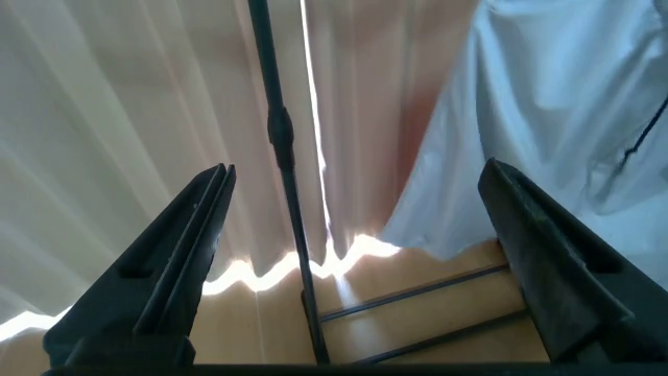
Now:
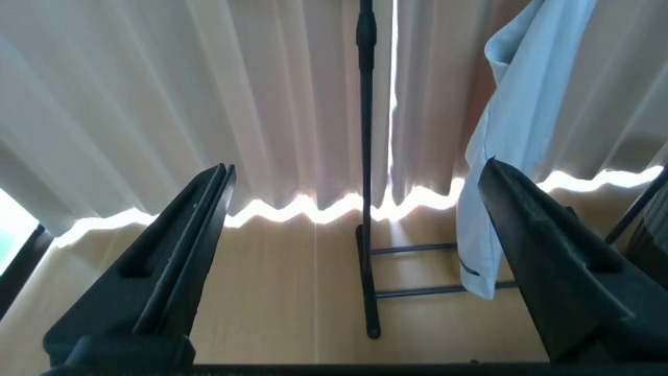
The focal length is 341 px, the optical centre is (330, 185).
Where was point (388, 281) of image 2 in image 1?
[343, 349]
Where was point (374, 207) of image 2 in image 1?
[315, 263]
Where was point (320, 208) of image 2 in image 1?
[259, 274]
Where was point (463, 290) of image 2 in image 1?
[422, 347]
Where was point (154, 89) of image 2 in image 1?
[30, 180]
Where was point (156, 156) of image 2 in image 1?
[46, 251]
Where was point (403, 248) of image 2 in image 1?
[354, 307]
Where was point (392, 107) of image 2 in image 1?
[322, 167]
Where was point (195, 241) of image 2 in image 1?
on the gripper
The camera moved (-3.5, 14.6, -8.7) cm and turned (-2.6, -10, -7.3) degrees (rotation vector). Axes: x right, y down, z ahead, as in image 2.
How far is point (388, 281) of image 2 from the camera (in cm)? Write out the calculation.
Match in image 1: (343, 349)
Lens distortion: small
Corrected for the turn = (343, 349) rotated by (2.6, 10, 7.3) degrees = (382, 337)
Parallax in y = 337 - 281 = 56 px
Pixels from centre = 337 - 185 = 152 px
Depth = (focal length * move down - pixels from centre * move ahead) / parallax = (341 * 14.6 - 152 * (-8.7)) / 56 = (4978.6 - (-1322.4)) / 56 = 6301 / 56 = 112.5 cm
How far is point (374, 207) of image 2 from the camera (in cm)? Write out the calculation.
Match in image 1: (315, 263)
Lens distortion: small
Corrected for the turn = (315, 263) rotated by (2.6, 10, 7.3) degrees = (366, 249)
Parallax in y = 249 - 207 = 42 px
Pixels from centre = 249 - 185 = 64 px
Depth = (focal length * move down - pixels from centre * move ahead) / parallax = (341 * 14.6 - 64 * (-8.7)) / 42 = (4978.6 - (-556.8)) / 42 = 5535.4 / 42 = 131.8 cm
